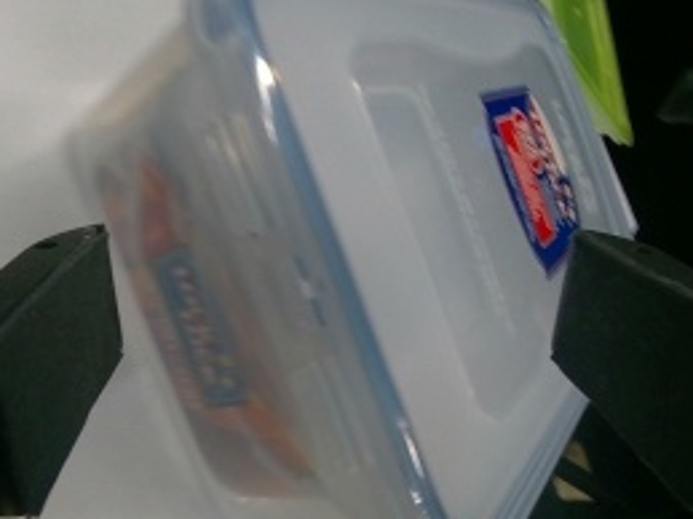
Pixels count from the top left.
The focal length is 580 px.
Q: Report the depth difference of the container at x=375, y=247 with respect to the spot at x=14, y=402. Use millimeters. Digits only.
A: 35
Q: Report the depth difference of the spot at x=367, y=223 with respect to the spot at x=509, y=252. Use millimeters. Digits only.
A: -40
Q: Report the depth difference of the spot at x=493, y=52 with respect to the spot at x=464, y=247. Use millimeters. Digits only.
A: 46
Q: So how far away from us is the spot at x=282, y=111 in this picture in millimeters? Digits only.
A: 89
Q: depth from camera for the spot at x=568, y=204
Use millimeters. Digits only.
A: 185
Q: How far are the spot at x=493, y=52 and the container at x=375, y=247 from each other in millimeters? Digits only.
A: 96
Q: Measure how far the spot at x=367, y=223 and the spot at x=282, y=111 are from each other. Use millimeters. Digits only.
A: 24
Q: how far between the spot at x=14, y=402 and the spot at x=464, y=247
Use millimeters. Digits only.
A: 88
